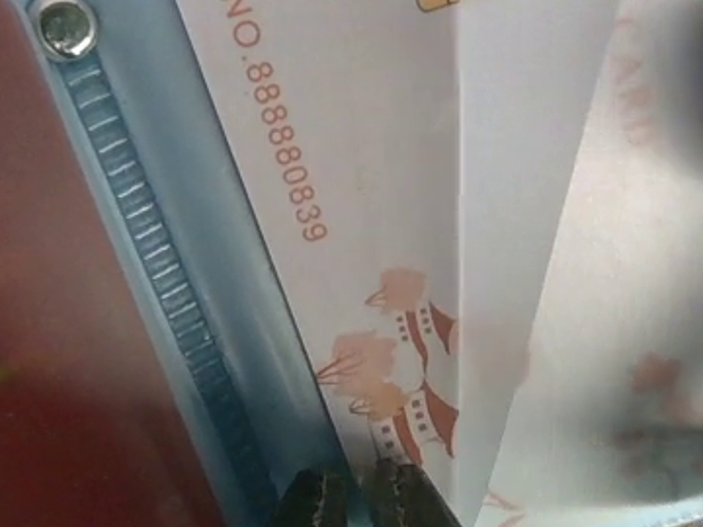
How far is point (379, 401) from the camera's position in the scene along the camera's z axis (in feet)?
0.293

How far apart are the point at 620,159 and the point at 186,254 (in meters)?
0.050

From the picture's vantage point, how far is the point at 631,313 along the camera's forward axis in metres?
0.094

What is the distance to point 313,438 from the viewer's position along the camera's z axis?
88 mm

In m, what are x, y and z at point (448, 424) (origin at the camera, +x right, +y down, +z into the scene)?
(0.012, 0.019, 0.094)

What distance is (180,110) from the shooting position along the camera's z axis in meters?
0.075

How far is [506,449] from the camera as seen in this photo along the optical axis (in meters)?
0.097

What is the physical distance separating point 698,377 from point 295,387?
0.051m

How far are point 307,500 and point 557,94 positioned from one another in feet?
0.169

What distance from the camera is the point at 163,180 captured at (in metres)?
0.077

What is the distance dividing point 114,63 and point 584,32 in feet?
0.163

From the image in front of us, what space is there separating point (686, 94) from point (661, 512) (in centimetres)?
5.4

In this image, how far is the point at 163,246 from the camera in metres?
0.079

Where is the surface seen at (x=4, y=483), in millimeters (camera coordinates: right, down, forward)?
(-35, 22, 78)

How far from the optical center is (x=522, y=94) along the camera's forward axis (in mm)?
83

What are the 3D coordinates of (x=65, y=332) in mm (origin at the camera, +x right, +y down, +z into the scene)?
(-29, 7, 77)

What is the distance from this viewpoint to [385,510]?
0.267 feet

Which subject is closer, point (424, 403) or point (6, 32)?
point (6, 32)

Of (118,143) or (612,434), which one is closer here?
(118,143)
